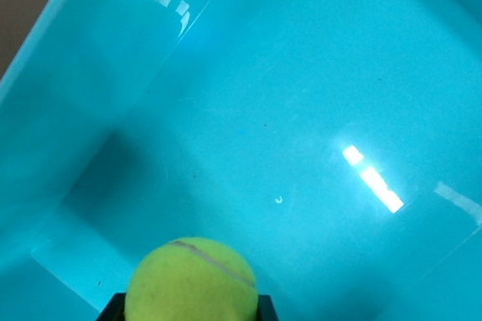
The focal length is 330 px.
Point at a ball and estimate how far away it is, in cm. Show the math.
Position in the image: (191, 313)
Endpoints: (124, 314), (256, 314)
Apparent span = 256 - 124 = 132 px
Real span ~ 5.6 cm
Depth = focal length * real span / apparent span = 330 * 5.6 / 132 = 14.0 cm
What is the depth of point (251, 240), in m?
0.221
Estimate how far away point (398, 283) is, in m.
0.218
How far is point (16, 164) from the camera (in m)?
0.150
